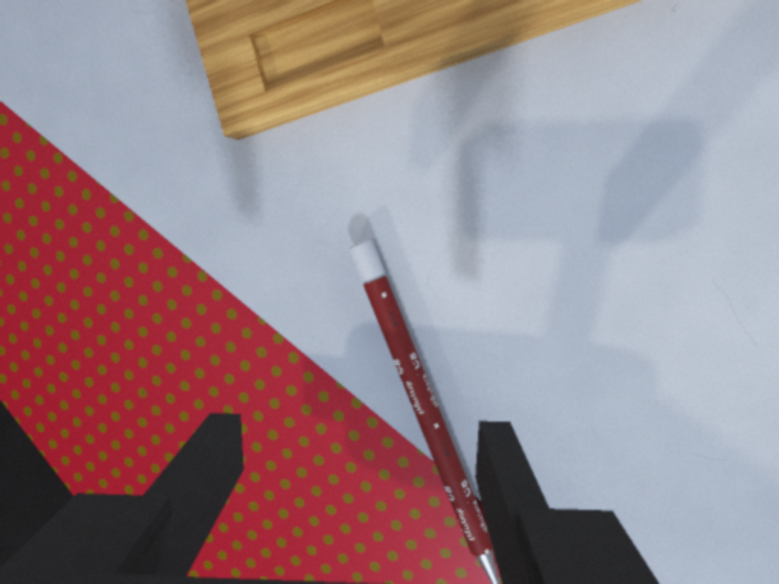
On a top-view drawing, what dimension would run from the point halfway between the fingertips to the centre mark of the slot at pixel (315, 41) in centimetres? approx. 12.8 cm
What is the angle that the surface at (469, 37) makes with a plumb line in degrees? approx. 90°
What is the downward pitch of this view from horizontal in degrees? approx. 74°
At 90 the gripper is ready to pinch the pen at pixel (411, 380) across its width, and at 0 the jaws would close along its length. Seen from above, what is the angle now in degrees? approx. 66°
